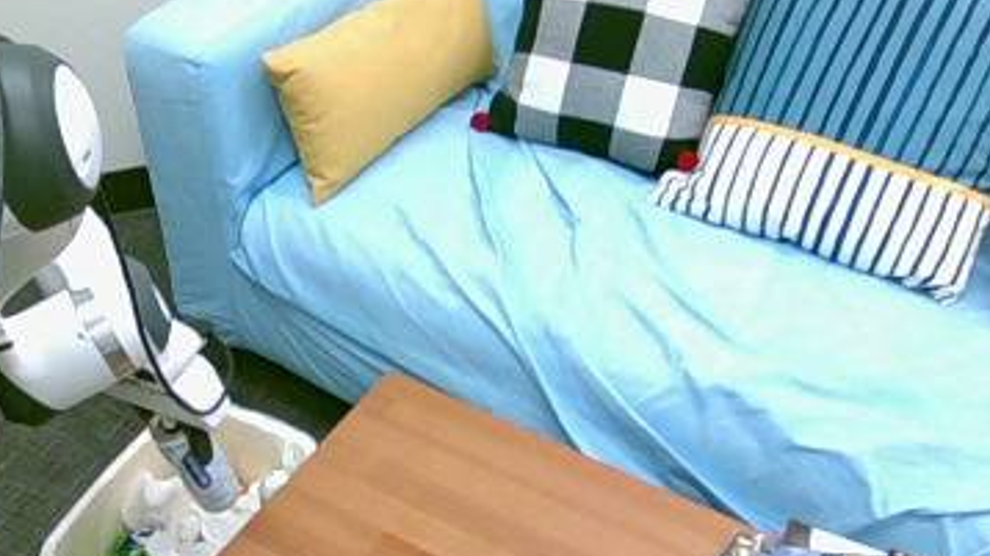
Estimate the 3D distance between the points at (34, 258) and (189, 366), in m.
0.323
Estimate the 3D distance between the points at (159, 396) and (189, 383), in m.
0.064
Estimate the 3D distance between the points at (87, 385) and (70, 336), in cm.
4.9
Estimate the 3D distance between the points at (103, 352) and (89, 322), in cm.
2.9
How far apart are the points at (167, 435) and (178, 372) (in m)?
0.181
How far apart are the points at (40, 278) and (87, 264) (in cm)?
17.4
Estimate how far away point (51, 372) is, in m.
0.955
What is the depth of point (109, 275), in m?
0.982
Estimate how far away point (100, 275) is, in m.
0.983
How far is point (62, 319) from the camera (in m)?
0.967
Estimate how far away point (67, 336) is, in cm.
96.3
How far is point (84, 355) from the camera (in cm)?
96.9
